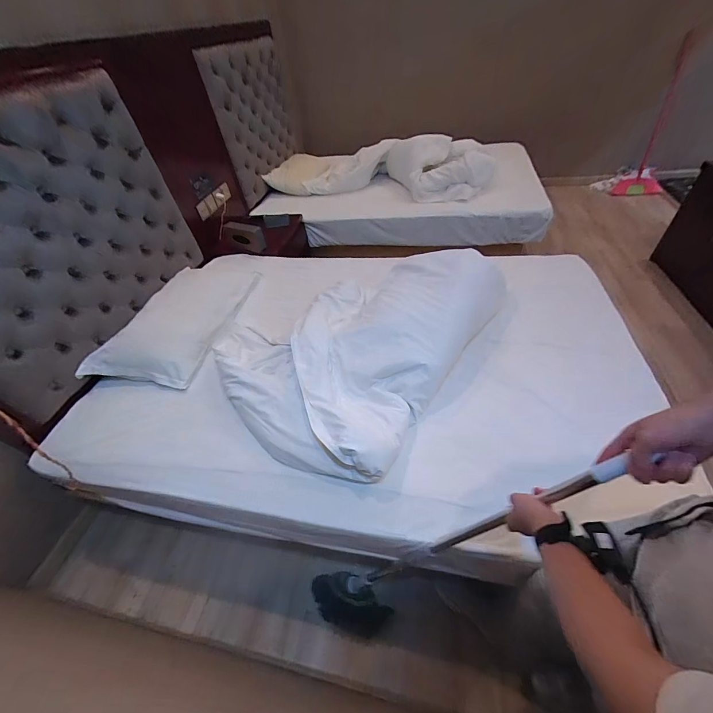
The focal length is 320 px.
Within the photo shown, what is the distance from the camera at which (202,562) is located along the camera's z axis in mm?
1306

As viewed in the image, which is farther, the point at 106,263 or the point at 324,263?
the point at 324,263

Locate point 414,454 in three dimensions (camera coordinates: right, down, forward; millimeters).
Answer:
(173, 291, 945)

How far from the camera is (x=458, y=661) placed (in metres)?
1.02

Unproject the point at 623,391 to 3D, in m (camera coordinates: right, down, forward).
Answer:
(0.872, 0.113, 1.038)

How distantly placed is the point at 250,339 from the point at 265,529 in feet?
2.58

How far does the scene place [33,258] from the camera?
1.16 metres

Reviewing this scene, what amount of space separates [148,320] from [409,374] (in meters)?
1.25

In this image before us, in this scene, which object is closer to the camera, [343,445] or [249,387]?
[343,445]

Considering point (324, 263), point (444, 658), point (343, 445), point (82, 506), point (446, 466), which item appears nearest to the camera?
point (343, 445)

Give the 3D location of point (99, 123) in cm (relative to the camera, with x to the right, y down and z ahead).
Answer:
(-115.1, -104.5, 142.5)

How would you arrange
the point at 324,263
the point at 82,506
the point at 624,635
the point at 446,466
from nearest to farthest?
the point at 624,635, the point at 446,466, the point at 82,506, the point at 324,263

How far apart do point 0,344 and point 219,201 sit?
184.0 cm

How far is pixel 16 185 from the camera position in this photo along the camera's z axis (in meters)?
1.12

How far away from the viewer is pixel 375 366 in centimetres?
106.7

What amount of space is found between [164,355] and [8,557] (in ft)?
2.92

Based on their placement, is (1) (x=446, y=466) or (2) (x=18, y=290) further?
(2) (x=18, y=290)

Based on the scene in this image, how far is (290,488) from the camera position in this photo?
0.94 meters

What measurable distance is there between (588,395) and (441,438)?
0.52m

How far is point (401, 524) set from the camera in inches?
32.84

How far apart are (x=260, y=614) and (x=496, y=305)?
149.3 cm

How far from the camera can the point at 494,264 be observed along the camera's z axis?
1.42 meters

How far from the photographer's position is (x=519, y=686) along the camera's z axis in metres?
0.97
